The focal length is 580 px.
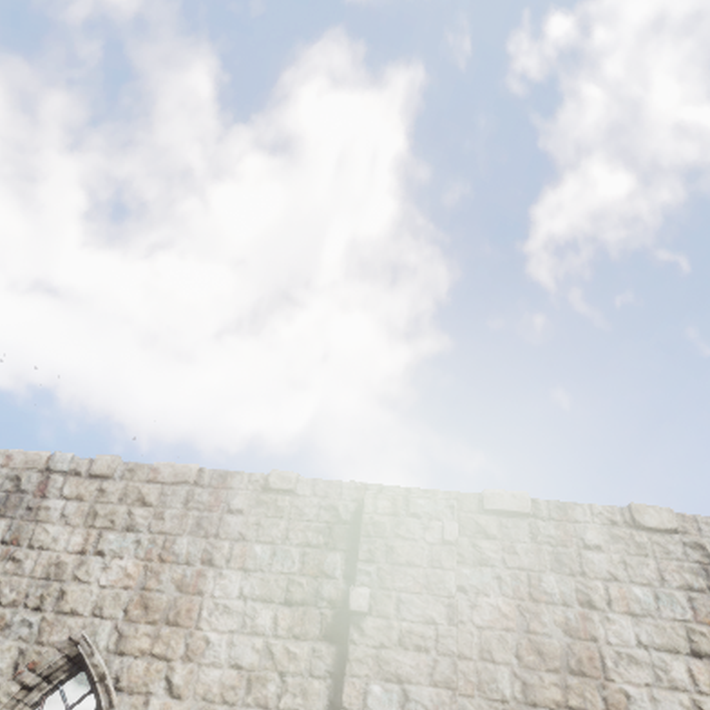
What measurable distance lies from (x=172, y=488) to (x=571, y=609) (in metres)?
5.79

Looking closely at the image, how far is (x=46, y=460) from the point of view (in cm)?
895

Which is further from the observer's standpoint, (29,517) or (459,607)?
(29,517)

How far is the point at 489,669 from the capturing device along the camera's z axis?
662 cm

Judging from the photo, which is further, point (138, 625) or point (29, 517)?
point (29, 517)

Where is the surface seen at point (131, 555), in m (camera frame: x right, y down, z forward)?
(-3.14, 2.87, 7.74)

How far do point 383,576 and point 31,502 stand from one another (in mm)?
5432

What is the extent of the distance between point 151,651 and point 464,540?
4344mm

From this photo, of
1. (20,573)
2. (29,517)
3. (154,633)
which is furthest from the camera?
(29,517)

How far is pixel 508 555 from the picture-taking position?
7.69m

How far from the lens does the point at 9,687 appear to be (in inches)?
258

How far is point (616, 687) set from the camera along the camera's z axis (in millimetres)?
6490

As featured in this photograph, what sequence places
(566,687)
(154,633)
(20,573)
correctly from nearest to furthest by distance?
(566,687) < (154,633) < (20,573)

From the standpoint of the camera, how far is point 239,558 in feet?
25.1

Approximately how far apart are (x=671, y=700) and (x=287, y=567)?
480 cm

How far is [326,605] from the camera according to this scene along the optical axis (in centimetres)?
717

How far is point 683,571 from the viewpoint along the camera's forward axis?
7.53 metres

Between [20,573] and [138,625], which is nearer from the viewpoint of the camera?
[138,625]

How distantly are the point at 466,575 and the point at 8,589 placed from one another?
6.21 metres

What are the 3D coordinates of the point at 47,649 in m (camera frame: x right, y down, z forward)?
(-3.91, 3.80, 6.87)

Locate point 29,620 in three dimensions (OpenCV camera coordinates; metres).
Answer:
(-4.28, 3.54, 7.13)

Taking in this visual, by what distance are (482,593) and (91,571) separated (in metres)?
5.30

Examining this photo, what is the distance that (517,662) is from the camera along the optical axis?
6678 mm
